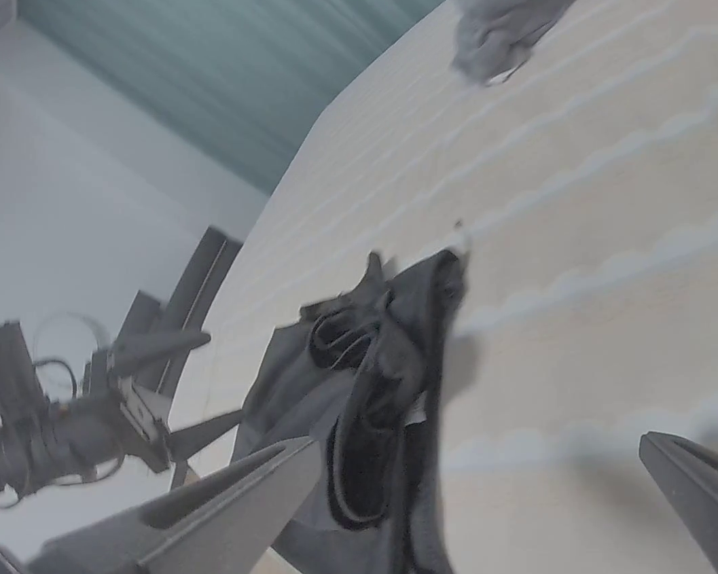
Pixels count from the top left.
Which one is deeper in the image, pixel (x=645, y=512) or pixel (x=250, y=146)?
Farther: pixel (x=250, y=146)
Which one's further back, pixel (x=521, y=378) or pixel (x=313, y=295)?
Pixel (x=313, y=295) is further away.
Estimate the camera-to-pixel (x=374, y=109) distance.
Maybe 71.2 cm.
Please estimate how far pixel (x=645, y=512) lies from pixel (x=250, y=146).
The distance is about 267.6 cm.
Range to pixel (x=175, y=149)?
Roughly 248.5 cm from the viewpoint.
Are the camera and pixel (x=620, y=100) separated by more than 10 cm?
yes
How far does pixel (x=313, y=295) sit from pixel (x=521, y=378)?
I get 31.6 cm.
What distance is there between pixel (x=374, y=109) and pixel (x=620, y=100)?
They're about 61.4 cm apart.
